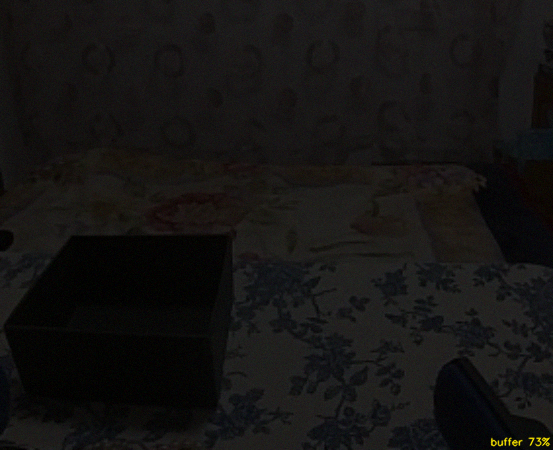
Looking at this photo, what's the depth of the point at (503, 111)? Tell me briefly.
Roughly 2.14 m.
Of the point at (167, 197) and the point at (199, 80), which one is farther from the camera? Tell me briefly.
The point at (199, 80) is the farther one.
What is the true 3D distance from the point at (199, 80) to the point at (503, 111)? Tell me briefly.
Straight line: 1.34 m.
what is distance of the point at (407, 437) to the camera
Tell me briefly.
Depth: 0.28 m.
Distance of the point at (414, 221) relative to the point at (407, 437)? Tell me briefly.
I get 0.98 m.
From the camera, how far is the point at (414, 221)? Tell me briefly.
It's about 1.22 m away.
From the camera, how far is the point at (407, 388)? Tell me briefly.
Close to 0.31 m.
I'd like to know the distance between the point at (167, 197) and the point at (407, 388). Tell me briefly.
That's roughly 1.15 m.
